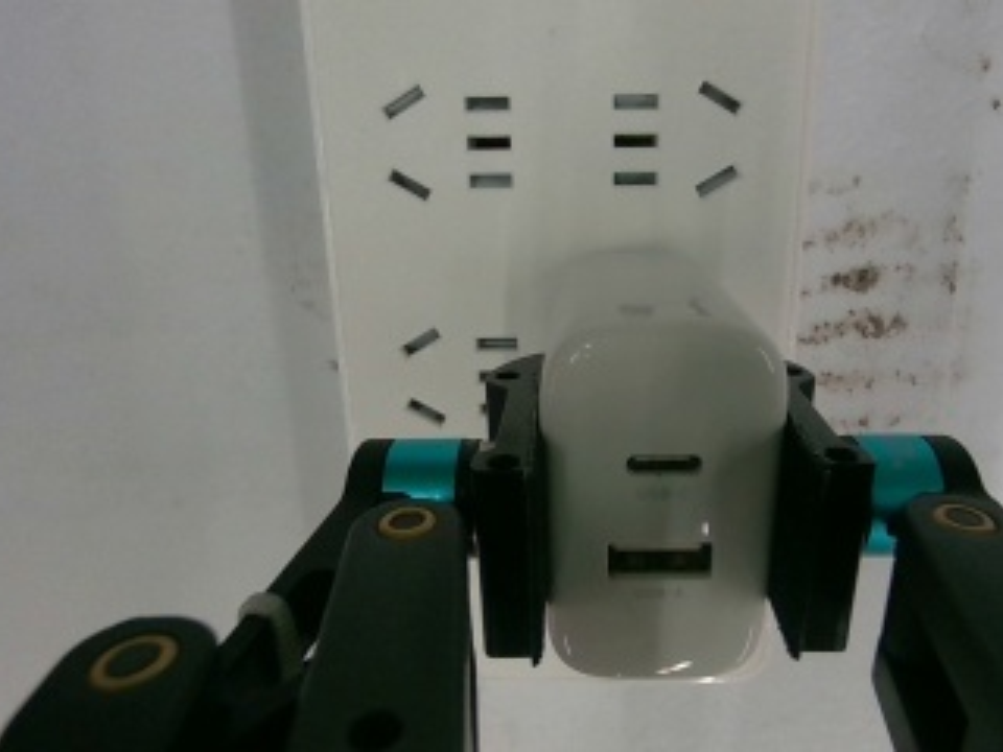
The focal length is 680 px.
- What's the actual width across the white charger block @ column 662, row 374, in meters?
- It's about 0.029 m across.
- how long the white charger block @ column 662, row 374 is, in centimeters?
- It's about 6.9 cm long.
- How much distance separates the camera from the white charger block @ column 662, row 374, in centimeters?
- It's about 8.2 cm away.
